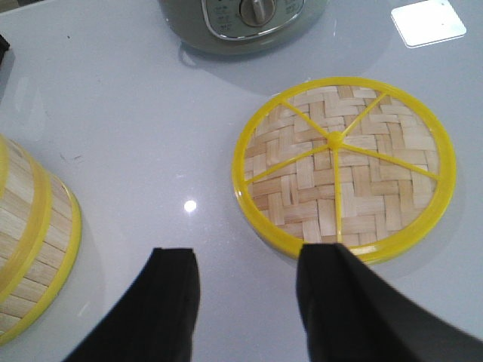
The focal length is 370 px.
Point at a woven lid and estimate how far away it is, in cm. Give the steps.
Location: (344, 160)
Endpoints: (233, 161), (455, 175)
Span in pixels = sqrt((455 - 233)^2 + (175 - 161)^2) = 222 px
Actual span: about 21.6 cm
Distance = focal length * actual span / span in pixels = 370 * 21.6 / 222 = 36.0 cm
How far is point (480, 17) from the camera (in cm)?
46.9
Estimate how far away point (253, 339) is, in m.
0.329
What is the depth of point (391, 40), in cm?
48.1
